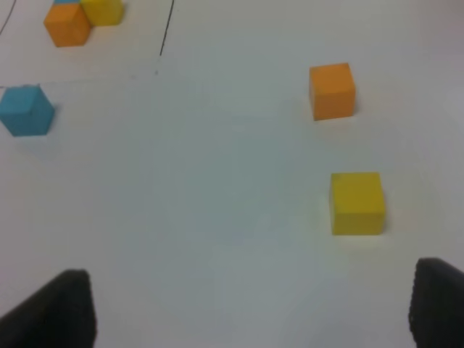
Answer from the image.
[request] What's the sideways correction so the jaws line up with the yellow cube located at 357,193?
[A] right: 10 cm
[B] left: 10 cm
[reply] A
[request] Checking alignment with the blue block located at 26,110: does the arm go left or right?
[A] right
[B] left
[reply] B
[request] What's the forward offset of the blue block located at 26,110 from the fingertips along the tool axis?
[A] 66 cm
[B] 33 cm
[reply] B
